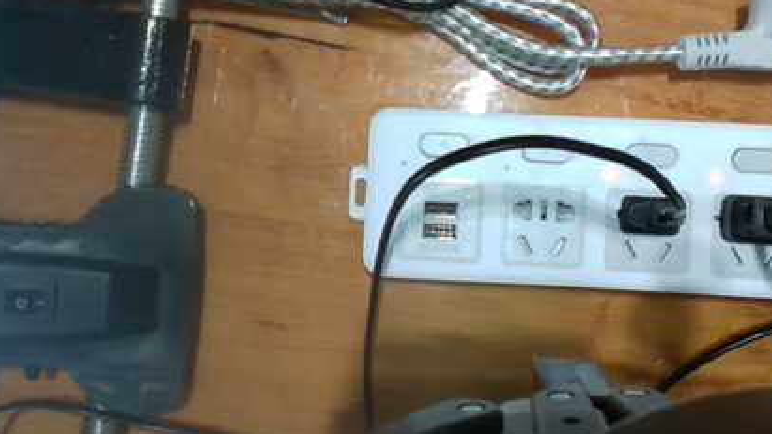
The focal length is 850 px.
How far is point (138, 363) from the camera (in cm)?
34.4
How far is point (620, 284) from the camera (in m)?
0.349
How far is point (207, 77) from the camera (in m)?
0.380
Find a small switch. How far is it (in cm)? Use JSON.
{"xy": [27, 299], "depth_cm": 32.8}
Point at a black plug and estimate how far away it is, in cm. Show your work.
Pixel: (761, 218)
Endpoints: (765, 245), (768, 198)
Span in the image = √((768 − 765)² + (245 − 198)²) = 47 px
True span ≈ 1.8 cm
Depth = focal length × true span ÷ span in the image = 850 × 1.8 ÷ 47 = 32.6 cm
